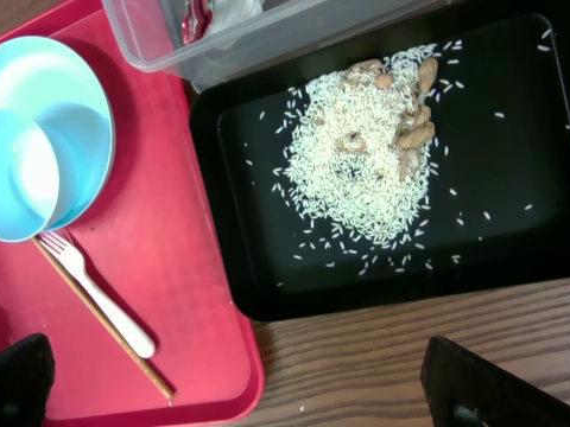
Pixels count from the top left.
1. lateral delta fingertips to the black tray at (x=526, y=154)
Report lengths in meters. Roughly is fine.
right: 0.20 meters
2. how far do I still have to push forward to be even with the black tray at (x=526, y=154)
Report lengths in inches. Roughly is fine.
8 inches
